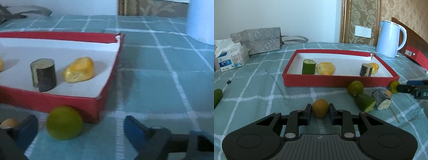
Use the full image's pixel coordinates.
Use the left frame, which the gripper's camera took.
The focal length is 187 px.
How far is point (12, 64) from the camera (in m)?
0.331
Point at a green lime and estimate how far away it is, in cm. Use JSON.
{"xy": [64, 123], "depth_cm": 16.7}
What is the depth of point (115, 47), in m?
0.344
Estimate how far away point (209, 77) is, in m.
0.264
